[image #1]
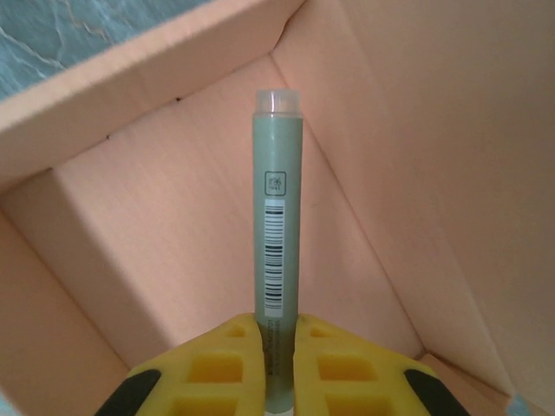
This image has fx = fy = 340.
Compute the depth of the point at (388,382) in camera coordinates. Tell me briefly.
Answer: About 6.0 centimeters from the camera.
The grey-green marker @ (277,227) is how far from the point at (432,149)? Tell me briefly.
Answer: Approximately 4.5 centimeters.
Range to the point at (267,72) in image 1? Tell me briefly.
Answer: That's 12.2 centimeters.
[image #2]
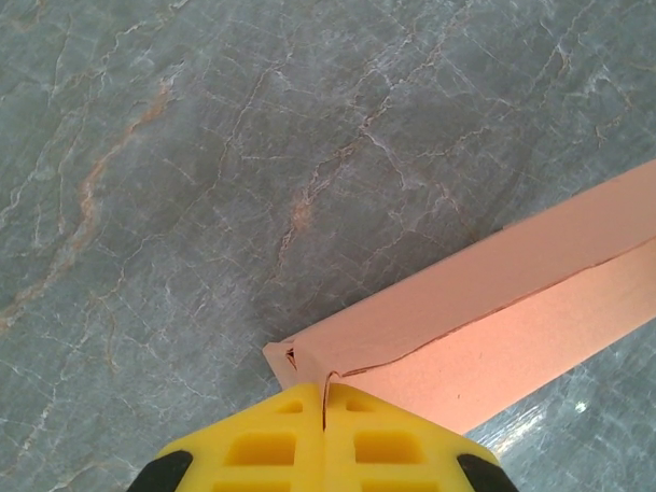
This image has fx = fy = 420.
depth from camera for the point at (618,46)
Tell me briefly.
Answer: Roughly 27.6 centimeters.
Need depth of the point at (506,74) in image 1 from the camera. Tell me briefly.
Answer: Its depth is about 6.2 centimeters.
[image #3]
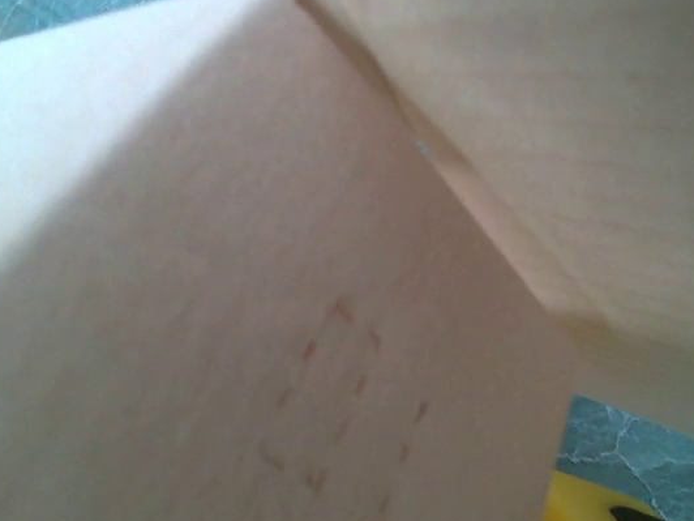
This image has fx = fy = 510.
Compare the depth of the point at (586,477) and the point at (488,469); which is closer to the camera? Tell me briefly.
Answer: The nearer one is the point at (488,469).
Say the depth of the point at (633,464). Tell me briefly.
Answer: Around 12.0 centimeters.
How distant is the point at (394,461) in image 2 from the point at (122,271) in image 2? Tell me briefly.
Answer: roughly 19.0 centimeters
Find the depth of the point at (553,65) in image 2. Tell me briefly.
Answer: It's 26.8 centimeters away.
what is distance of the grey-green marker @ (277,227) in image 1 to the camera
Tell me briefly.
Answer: About 7.7 centimeters.
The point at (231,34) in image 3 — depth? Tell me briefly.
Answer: Around 4.4 centimeters.
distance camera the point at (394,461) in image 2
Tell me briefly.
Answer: I'd estimate 7.2 centimeters.
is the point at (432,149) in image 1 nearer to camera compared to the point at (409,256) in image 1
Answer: Yes.
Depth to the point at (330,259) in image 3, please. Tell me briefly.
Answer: I'd say 4.8 centimeters.
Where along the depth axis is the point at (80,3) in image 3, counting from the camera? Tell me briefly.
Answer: 34.2 centimeters.
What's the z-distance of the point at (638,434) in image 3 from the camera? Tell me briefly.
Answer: That's 12.1 centimeters.
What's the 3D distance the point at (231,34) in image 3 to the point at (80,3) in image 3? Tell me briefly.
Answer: The distance is about 37.7 centimeters.
